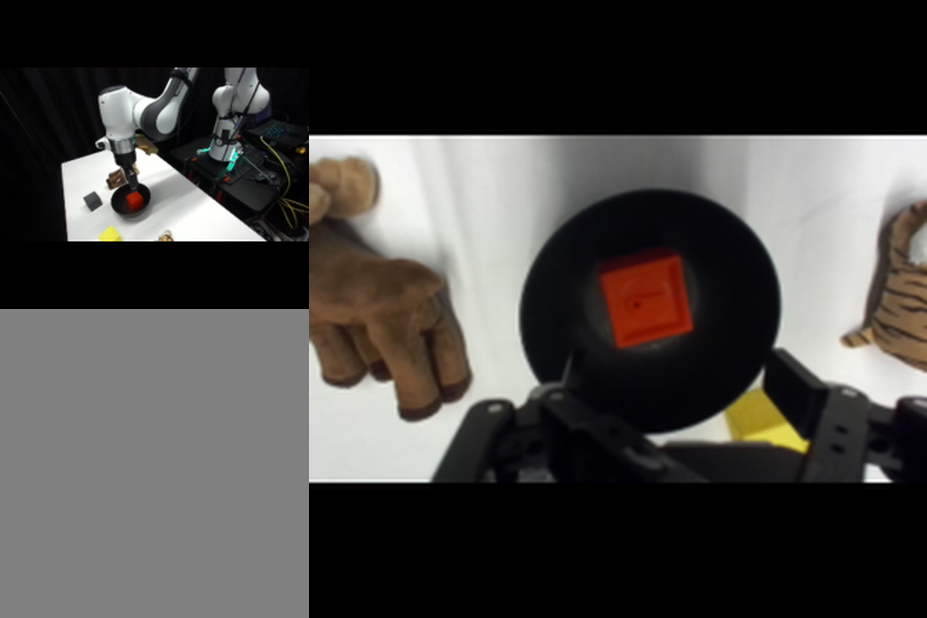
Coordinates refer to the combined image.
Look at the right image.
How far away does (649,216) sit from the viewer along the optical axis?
0.236m

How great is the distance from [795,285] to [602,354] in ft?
0.575

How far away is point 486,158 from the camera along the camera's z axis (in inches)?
9.62

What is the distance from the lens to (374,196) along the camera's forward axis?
24.3cm

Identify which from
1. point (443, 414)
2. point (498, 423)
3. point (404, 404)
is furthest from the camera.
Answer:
point (443, 414)

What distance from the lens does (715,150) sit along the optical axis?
0.248 metres

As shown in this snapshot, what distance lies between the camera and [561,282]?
25.1 centimetres

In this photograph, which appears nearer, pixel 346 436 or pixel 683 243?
pixel 683 243

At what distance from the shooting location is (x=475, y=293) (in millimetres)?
277

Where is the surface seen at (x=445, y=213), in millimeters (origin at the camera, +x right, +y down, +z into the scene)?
(-133, -76, 256)

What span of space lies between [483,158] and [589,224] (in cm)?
9.9

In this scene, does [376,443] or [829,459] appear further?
[376,443]

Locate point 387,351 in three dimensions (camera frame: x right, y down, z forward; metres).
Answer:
(-0.161, 0.027, 0.232)

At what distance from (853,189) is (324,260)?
38.5 centimetres

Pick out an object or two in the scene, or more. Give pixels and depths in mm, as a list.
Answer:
- red cube [644, 299]: 229 mm
- striped plush toy [895, 282]: 262 mm
- black bowl [552, 296]: 249 mm
- brown plush toy [379, 310]: 225 mm

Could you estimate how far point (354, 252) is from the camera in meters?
0.231

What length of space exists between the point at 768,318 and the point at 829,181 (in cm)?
12.6

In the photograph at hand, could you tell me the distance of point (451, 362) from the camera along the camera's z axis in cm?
27.1
